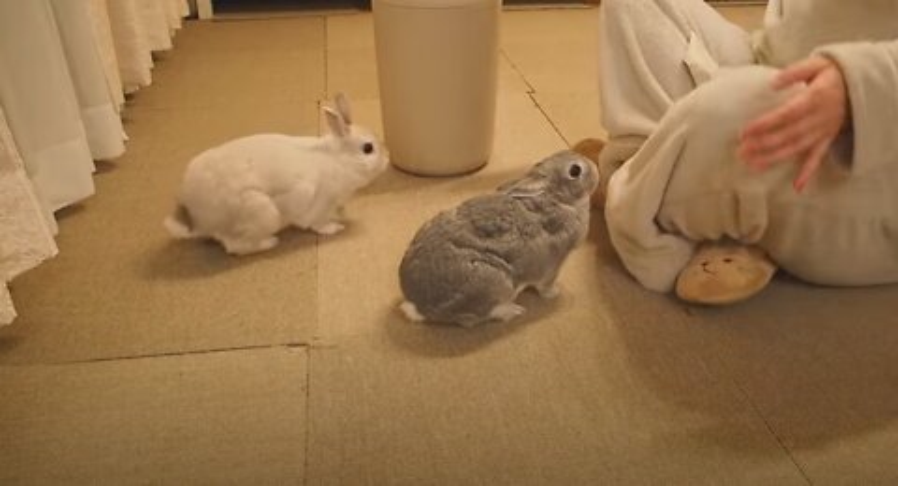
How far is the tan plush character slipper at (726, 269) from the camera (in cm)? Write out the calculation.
Opposite edges: (679, 273), (775, 272)
Physical size parallel to the image plane ≈ 11.7 cm
Size in the image = √((775 − 679)² + (273 − 272)²) = 96 px
Focal length ≈ 720 px
Depth = focal length × physical size / size in the image = 720 × 11.7 / 96 = 87.8 cm
